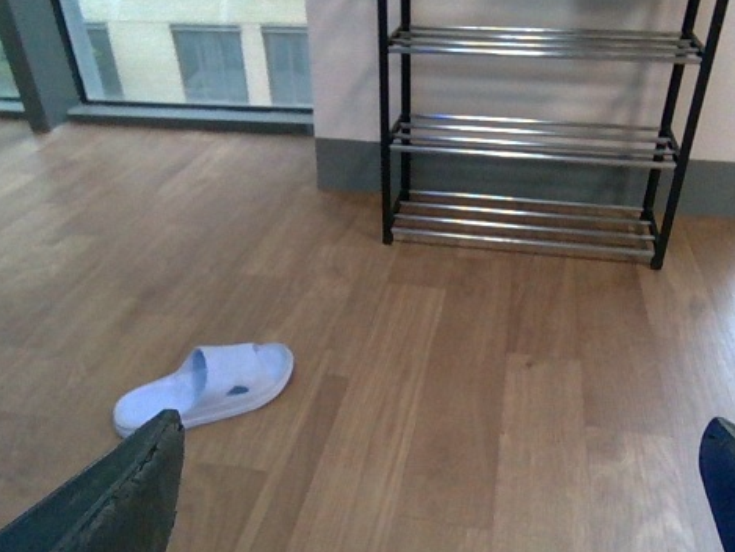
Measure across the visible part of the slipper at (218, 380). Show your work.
True span: about 23.9 cm
Opposite edges: (115, 408), (292, 361)
Span in the image = sqrt((292 - 115)^2 + (408 - 361)^2) = 183 px
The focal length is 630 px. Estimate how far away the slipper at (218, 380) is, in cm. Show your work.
Distance from the camera = focal length * true span / span in the image = 630 * 23.9 / 183 = 82.3 cm
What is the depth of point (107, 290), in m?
1.069
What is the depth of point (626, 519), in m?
0.678
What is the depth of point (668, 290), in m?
1.056
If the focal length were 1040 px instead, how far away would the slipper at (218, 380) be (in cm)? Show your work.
Distance from the camera = focal length * true span / span in the image = 1040 * 23.9 / 183 = 135.8 cm
